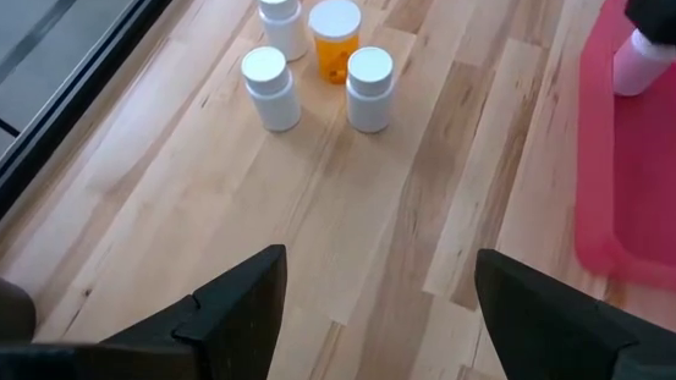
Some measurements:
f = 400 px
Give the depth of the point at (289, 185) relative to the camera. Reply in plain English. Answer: The point at (289, 185) lies at roughly 35.2 cm from the camera.
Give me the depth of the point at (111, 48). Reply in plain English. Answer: From the viewpoint of this photo, the point at (111, 48) is 40.5 cm away.
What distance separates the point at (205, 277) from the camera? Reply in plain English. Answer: The point at (205, 277) sits 32.2 cm from the camera.
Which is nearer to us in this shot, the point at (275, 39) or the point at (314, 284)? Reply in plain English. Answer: Looking at the point at (275, 39) and the point at (314, 284), what sits nearer the lens is the point at (314, 284).
